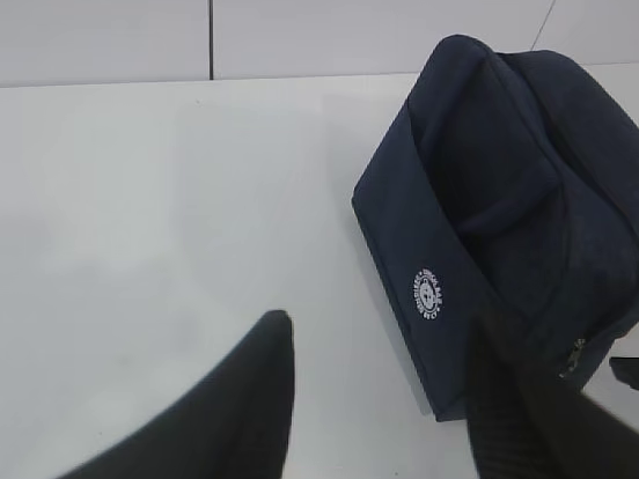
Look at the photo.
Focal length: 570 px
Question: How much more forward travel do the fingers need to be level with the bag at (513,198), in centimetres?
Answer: 20.7

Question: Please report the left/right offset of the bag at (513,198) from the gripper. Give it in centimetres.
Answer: right 7.9

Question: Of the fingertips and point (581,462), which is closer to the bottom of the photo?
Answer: point (581,462)

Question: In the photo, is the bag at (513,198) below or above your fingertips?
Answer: above

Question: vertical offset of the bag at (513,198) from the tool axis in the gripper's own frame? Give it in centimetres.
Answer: down 4.4

